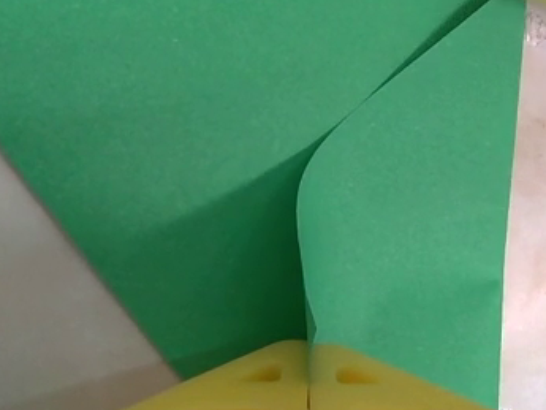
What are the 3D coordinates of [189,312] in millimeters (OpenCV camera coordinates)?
(-12, 15, 92)

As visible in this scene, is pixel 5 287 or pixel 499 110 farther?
pixel 499 110

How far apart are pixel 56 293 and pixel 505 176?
0.084 metres

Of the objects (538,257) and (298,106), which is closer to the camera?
(298,106)

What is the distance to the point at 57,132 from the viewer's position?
84 millimetres

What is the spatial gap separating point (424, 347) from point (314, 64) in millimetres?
52

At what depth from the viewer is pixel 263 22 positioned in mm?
97

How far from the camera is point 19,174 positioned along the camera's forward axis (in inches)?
3.24

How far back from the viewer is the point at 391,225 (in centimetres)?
10.7

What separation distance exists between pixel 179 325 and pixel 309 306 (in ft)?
0.069

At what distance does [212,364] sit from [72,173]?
3.4 cm

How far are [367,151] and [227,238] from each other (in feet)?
0.095

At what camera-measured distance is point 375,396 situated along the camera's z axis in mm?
76

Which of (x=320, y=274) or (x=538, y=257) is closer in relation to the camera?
(x=320, y=274)

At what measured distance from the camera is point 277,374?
0.276ft

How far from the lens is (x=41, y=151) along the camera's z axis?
0.273ft

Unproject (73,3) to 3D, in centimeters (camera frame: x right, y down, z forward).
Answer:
(-2.7, -2.8, 8.5)

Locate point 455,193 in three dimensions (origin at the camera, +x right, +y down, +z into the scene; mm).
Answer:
(34, -2, 114)

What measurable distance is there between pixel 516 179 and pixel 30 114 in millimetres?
89

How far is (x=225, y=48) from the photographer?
94 mm

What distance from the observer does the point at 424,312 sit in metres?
0.110
